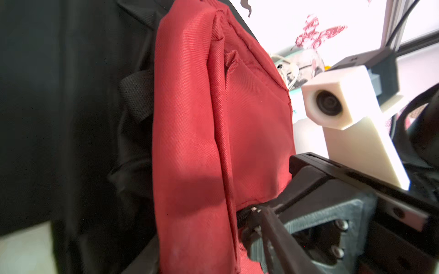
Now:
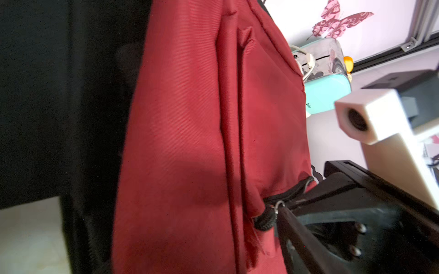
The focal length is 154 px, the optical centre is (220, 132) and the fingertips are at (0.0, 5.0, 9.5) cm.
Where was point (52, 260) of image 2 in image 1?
out of view
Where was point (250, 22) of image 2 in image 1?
[236, 45]
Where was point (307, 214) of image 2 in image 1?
[288, 223]
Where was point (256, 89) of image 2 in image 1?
[243, 104]
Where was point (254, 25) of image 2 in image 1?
[239, 47]
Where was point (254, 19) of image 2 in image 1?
[239, 42]
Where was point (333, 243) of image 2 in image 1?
[313, 247]
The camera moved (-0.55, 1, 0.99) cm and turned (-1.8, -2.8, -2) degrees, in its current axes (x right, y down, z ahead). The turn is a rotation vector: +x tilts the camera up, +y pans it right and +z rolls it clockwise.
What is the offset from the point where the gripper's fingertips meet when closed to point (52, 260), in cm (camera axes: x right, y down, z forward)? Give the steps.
Match in image 1: out of view, so can't triangulate
Depth by eye ≈ 11.5 cm
Right of the camera ≈ -12.6 cm
Down from the camera ≈ 9.0 cm
Offset = (right, down, depth) - fingertips = (-12.6, 9.0, 11.5) - (0.0, 5.0, 9.5) = (-12.6, 4.0, 2.0) cm
Between the fingers? no
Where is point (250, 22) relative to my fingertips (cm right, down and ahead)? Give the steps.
Match in image 1: (236, 45)
Lens distortion: small, but non-square pixels can throw off triangulation
Depth by eye ≈ 14.4 cm
Right of the camera ≈ 2.8 cm
Down from the camera ≈ -9.7 cm
Offset = (right, down, depth) - fingertips = (2.8, -9.7, 14.4) - (0.0, 5.0, 9.5) = (2.8, -14.7, 4.9) cm
Between the fingers? no
